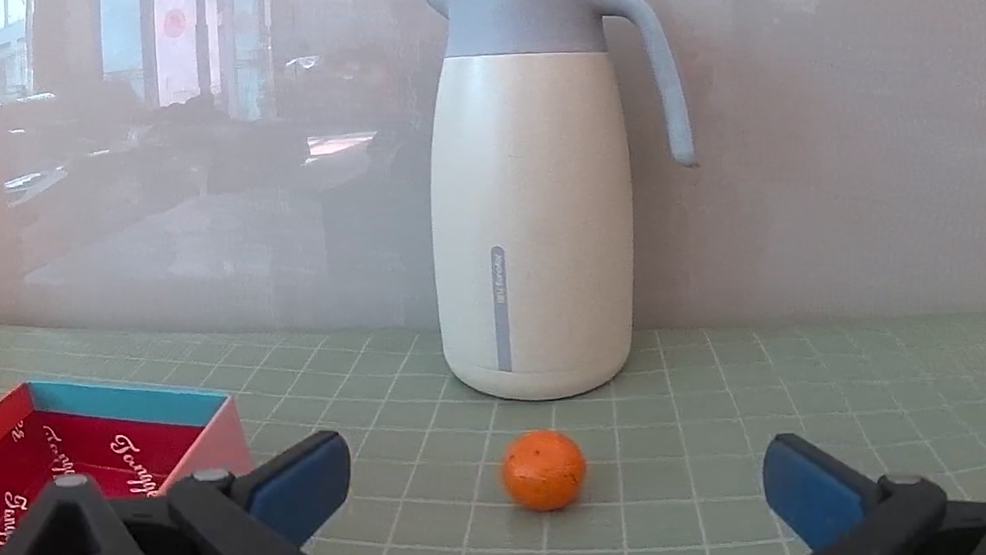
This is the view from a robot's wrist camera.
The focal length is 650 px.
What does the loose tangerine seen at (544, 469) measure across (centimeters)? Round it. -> 4 cm
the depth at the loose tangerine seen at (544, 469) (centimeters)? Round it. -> 29 cm
